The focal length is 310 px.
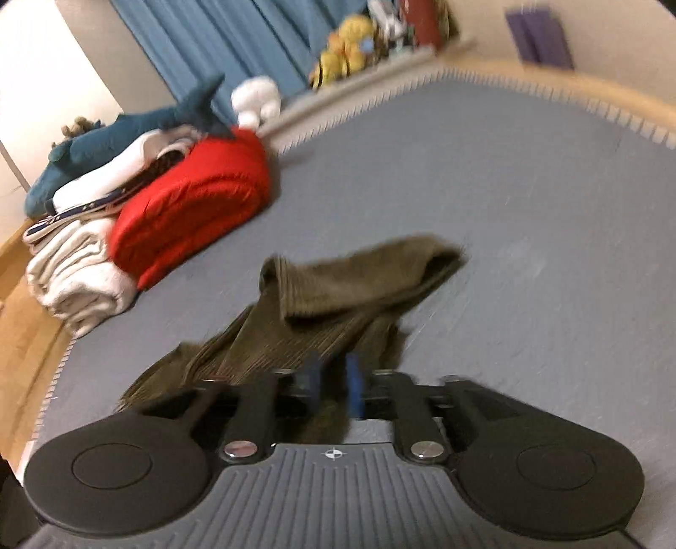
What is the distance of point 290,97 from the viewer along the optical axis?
1.64 metres

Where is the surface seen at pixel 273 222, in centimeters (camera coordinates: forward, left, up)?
(77.9, 16.0, 15.8)

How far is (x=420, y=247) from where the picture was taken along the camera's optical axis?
1.255ft

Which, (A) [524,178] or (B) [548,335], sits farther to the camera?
(A) [524,178]

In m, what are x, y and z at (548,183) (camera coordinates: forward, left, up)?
(0.373, -0.312, 0.151)

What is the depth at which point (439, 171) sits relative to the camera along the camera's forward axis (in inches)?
21.46

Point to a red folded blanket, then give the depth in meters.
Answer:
(190, 216), 0.844 meters

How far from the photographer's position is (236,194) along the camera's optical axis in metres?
0.82

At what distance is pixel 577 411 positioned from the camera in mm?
184

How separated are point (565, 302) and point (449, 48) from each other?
1320mm

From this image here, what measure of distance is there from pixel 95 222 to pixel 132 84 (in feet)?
3.03

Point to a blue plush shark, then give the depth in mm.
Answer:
[127, 139], 863 mm

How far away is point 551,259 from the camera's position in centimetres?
29.4

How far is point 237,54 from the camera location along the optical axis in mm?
1515

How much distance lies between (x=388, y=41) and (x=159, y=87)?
136.5 centimetres

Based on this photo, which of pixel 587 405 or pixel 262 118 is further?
pixel 262 118

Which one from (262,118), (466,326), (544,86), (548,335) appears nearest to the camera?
(548,335)

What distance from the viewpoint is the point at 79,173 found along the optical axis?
34.61 inches

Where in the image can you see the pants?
(338, 296)

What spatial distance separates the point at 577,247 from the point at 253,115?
1.35m
